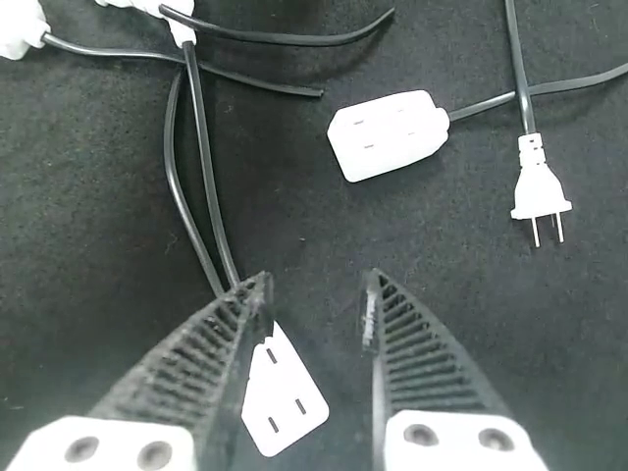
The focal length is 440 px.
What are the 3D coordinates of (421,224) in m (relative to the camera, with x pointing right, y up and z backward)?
(0.053, 0.002, -0.208)

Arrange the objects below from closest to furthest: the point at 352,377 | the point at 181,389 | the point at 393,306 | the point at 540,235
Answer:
the point at 181,389, the point at 393,306, the point at 352,377, the point at 540,235

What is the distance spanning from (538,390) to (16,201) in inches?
9.46

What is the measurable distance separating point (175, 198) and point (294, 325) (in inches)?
3.01

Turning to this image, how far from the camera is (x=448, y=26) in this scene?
23.4cm

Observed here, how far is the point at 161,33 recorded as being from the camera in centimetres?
21.6

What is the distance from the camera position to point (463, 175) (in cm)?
21.6

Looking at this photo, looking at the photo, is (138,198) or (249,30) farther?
(249,30)

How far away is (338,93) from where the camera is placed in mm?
219

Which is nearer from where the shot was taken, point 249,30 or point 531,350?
point 531,350

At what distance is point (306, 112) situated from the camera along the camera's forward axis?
0.21 m

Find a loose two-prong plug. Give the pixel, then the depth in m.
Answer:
[540, 190], 0.212 m

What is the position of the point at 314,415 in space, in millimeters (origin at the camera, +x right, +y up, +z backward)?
(2, -77, -184)

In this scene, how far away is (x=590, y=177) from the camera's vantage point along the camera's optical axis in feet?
0.73

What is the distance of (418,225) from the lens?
208 millimetres

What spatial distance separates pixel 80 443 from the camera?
0.07 meters

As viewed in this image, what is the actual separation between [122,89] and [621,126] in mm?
249

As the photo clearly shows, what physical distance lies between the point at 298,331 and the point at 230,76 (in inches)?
4.85
